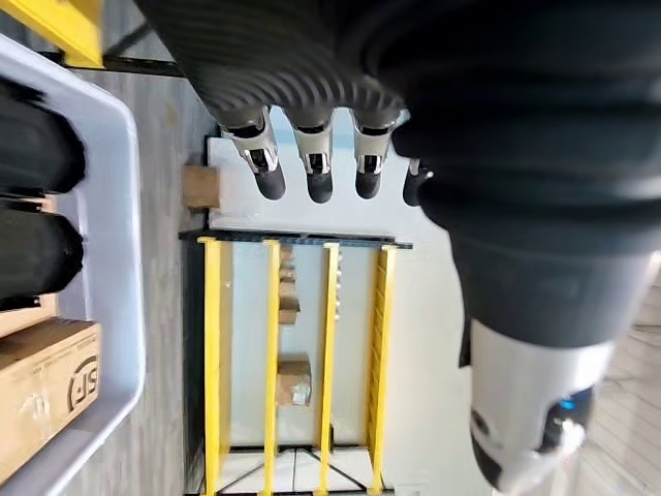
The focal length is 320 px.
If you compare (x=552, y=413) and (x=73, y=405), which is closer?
(x=552, y=413)

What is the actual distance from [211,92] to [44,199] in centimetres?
49.3

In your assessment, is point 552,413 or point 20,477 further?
point 20,477

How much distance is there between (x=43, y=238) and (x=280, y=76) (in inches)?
19.57

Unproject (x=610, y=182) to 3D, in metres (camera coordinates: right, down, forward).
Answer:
(0.038, -0.012, 0.047)

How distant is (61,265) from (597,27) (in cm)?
57.5

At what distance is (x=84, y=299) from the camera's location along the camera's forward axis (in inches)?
20.10

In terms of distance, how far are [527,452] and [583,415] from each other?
0.012 m

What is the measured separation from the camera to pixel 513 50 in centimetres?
4.5

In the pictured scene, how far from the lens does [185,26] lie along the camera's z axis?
0.234 ft

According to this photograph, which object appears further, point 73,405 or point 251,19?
point 73,405

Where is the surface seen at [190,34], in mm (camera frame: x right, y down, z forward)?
(-32, -51, 73)

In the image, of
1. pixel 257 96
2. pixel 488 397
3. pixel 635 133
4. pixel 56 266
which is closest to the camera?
pixel 635 133

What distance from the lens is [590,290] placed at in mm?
51

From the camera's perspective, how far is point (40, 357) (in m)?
0.399

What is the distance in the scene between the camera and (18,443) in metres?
0.373

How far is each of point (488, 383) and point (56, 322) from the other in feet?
1.895

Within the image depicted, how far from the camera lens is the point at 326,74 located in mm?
77

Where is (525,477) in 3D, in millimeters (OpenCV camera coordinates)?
(37, 42, 65)

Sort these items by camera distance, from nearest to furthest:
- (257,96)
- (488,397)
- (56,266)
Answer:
(488,397) → (257,96) → (56,266)

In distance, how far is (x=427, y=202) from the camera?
0.066 meters

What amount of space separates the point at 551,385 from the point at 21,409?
523mm

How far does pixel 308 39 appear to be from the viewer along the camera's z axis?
0.068 meters
